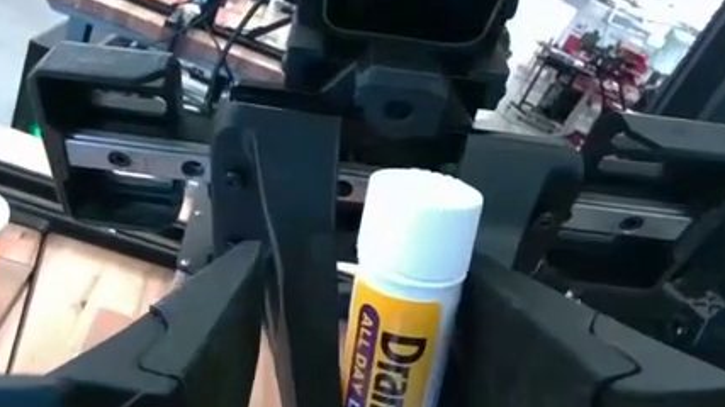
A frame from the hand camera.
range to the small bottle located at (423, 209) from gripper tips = 1.2in
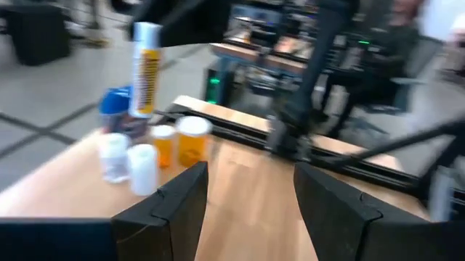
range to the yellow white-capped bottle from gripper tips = 4.6in
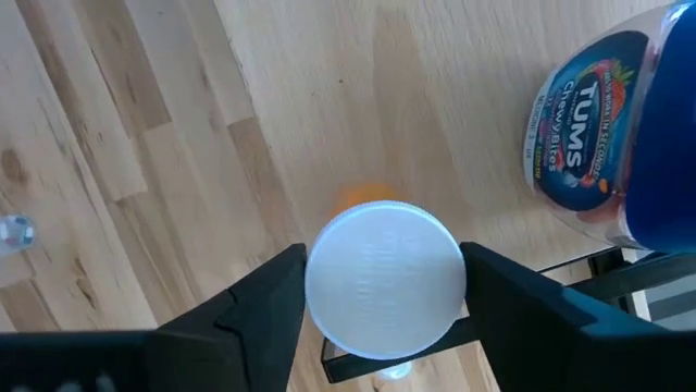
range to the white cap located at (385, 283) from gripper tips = 0.7in
